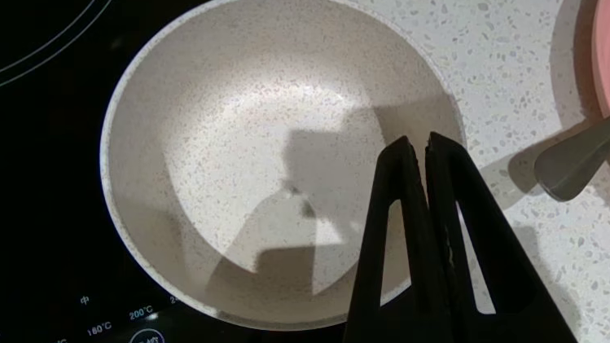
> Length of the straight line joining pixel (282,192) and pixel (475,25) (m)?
0.129m
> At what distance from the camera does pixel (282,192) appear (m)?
0.219m
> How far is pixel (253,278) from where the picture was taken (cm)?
20.7cm
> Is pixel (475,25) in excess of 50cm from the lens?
no
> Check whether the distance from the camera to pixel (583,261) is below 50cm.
yes
